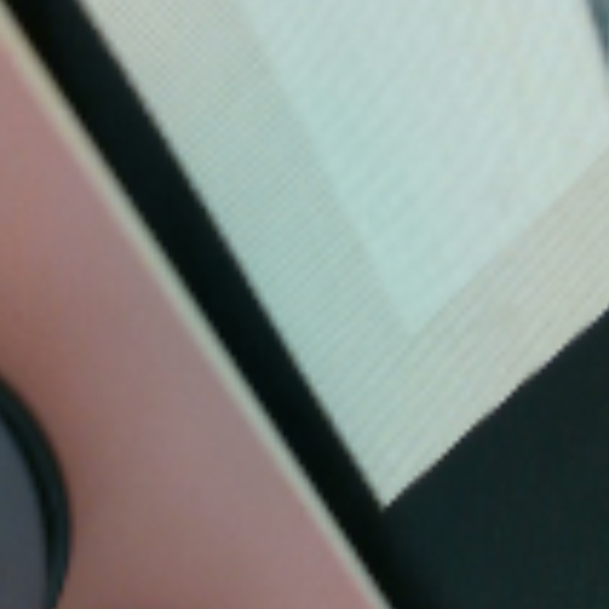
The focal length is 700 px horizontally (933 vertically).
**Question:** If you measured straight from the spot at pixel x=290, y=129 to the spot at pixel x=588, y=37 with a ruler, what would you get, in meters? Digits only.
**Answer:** 0.099

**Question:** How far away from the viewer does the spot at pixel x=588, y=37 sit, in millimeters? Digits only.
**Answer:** 229

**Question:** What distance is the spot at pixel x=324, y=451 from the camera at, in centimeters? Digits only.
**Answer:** 27.6

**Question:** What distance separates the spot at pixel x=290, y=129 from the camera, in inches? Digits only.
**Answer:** 9.3

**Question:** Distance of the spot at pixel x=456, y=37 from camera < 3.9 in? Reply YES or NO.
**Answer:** NO

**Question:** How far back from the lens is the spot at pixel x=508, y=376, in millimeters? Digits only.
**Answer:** 267

